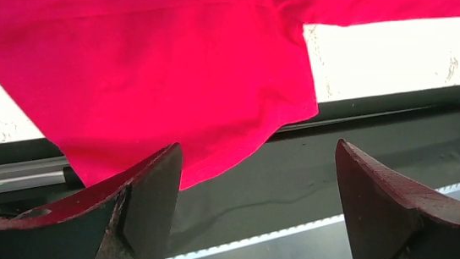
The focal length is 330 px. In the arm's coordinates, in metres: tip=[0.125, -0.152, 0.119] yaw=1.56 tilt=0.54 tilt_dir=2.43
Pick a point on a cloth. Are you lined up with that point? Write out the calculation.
Cloth: at (143, 24)
Spot straight below the gripper: (204, 73)
Error right in the picture ≈ -0.035 m
Error up in the picture ≈ 0.038 m
Picture right, in the arm's axes = (cos(yaw), sin(yaw)) = (cos(1.56), sin(1.56)) = (0.011, 1.000)
Picture up, in the arm's axes = (-sin(yaw), cos(yaw)) = (-1.000, 0.011)
Move = error right × picture right + error up × picture up = -0.035 × (0.011, 1.000) + 0.038 × (-1.000, 0.011) = (-0.038, -0.035) m
Target = tip + move = (0.125, -0.152) + (-0.038, -0.035) = (0.087, -0.187) m
Length of the move = √((-0.038)² + (-0.035)²) = 0.052 m
Lined up (within 0.02 m)? 0.052 ≥ 0.02, so no
